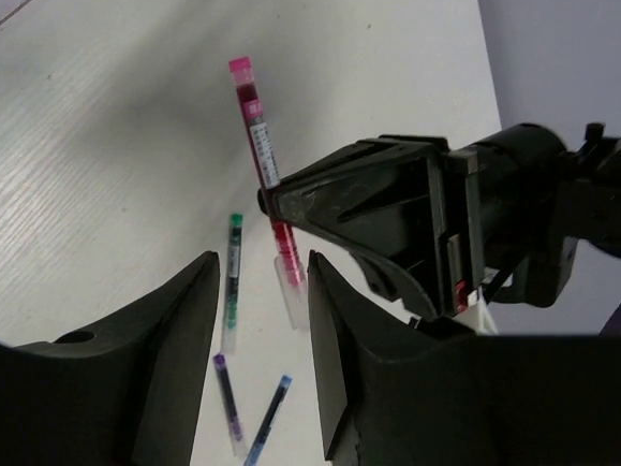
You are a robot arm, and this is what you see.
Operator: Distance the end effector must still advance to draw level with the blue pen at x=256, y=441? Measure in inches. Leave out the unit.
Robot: 0.7
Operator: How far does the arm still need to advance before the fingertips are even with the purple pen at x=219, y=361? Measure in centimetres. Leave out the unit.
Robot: 6.6
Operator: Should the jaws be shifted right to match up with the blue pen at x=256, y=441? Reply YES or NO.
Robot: NO
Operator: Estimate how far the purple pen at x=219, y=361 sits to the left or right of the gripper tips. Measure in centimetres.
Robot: 5.4 to the left
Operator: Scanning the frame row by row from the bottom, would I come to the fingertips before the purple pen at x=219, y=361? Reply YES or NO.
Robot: NO
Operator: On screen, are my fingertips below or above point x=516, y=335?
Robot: above
